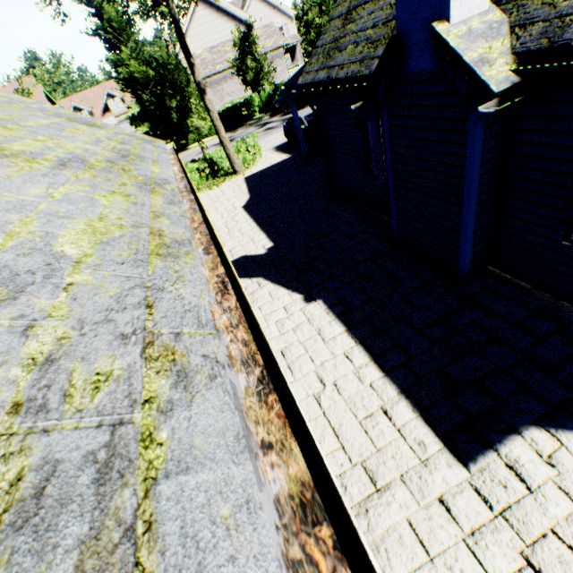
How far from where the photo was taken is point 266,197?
12234 mm

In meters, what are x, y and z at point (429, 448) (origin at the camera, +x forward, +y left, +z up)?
(3.68, -1.83, -2.09)

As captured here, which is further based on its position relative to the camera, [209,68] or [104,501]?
[209,68]

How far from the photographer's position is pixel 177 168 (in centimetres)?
575

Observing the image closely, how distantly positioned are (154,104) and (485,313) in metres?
20.4

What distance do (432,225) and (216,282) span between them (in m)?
5.05

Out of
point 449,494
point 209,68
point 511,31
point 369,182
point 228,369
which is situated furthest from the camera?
point 209,68

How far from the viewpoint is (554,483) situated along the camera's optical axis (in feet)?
10.2

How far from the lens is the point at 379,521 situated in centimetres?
330

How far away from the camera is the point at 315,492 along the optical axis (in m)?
0.91

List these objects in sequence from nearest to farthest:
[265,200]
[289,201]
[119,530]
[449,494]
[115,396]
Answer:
[119,530] → [115,396] → [449,494] → [289,201] → [265,200]

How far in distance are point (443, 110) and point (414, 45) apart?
1014mm

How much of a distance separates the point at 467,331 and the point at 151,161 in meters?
5.91

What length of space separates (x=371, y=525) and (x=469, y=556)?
3.17 ft

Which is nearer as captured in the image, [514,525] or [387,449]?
[514,525]

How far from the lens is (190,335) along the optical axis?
1.24 meters

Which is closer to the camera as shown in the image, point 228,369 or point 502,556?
point 228,369

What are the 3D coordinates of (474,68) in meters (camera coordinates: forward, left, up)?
(3.41, -2.25, 2.60)

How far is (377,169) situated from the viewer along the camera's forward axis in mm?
8062

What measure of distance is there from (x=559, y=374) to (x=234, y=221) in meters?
10.2

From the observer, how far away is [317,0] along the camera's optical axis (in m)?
47.8

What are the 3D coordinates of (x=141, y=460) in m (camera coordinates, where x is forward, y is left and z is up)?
(0.75, 0.38, -0.45)

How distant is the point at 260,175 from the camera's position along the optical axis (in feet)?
48.9
